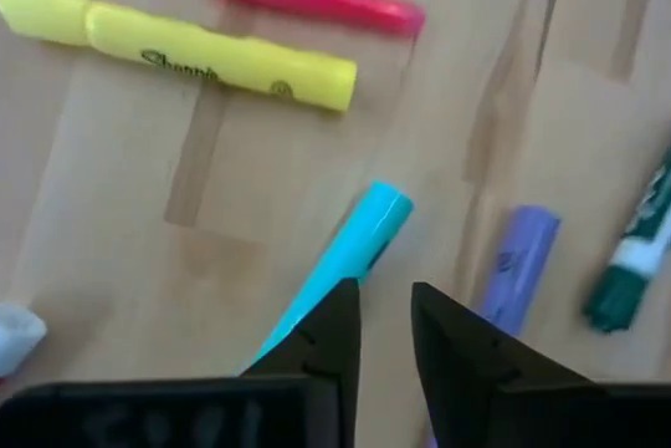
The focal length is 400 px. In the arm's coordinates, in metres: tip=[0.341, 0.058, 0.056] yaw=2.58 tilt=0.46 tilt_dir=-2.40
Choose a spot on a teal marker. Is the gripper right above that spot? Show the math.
Teal marker: pixel (341, 259)
Where the gripper would land: (363, 288)
Gap right in the picture ≈ -0.011 m
Gap up in the picture ≈ 0.011 m
Picture right, in the arm's axes = (cos(yaw), sin(yaw)) = (cos(2.58), sin(2.58)) = (-0.846, 0.533)
Picture up, in the arm's axes = (-sin(yaw), cos(yaw)) = (-0.533, -0.846)
Move = gap right × picture right + gap up × picture up = -0.011 × (-0.846, 0.533) + 0.011 × (-0.533, -0.846) = (0.003, -0.015) m
Goal = tip + move = (0.341, 0.058) + (0.003, -0.015) = (0.344, 0.043) m
Distance to move = √(0.003² + (-0.015)²) = 0.015 m
Lined up (within 0.02 m)? 0.015 < 0.02, so yes
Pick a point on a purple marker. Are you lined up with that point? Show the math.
Purple marker: pixel (518, 264)
Where the gripper would land: (363, 288)
Gap right in the picture ≈ 0.057 m
Gap up in the picture ≈ 0.009 m
Picture right, in the arm's axes = (cos(yaw), sin(yaw)) = (cos(2.58), sin(2.58)) = (-0.846, 0.533)
Picture up, in the arm's axes = (-sin(yaw), cos(yaw)) = (-0.533, -0.846)
Move = gap right × picture right + gap up × picture up = 0.057 × (-0.846, 0.533) + 0.009 × (-0.533, -0.846) = (-0.053, 0.023) m
Goal = tip + move = (0.341, 0.058) + (-0.053, 0.023) = (0.288, 0.081) m
Distance to move = √((-0.053)² + 0.023²) = 0.058 m
Lined up (within 0.02 m)? 0.058 ≥ 0.02, so no
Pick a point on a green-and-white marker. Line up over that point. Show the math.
Green-and-white marker: pixel (655, 204)
Where the gripper would land: (363, 288)
Gap right in the picture ≈ 0.121 m
Gap up in the picture ≈ 0.033 m
Picture right, in the arm's axes = (cos(yaw), sin(yaw)) = (cos(2.58), sin(2.58)) = (-0.846, 0.533)
Picture up, in the arm's axes = (-sin(yaw), cos(yaw)) = (-0.533, -0.846)
Move = gap right × picture right + gap up × picture up = 0.121 × (-0.846, 0.533) + 0.033 × (-0.533, -0.846) = (-0.120, 0.037) m
Goal = tip + move = (0.341, 0.058) + (-0.120, 0.037) = (0.221, 0.095) m
Distance to move = √((-0.120)² + 0.037²) = 0.126 m
Lined up before moving (within 0.02 m)? 0.126 ≥ 0.02, so no
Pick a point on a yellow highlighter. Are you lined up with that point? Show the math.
Yellow highlighter: pixel (201, 56)
Where the gripper would land: (363, 288)
Gap right in the picture ≈ -0.059 m
Gap up in the picture ≈ 0.080 m
Picture right, in the arm's axes = (cos(yaw), sin(yaw)) = (cos(2.58), sin(2.58)) = (-0.846, 0.533)
Picture up, in the arm's axes = (-sin(yaw), cos(yaw)) = (-0.533, -0.846)
Move = gap right × picture right + gap up × picture up = -0.059 × (-0.846, 0.533) + 0.080 × (-0.533, -0.846) = (0.007, -0.099) m
Goal = tip + move = (0.341, 0.058) + (0.007, -0.099) = (0.348, -0.041) m
Distance to move = √(0.007² + (-0.099)²) = 0.099 m
Lined up (within 0.02 m)? 0.099 ≥ 0.02, so no
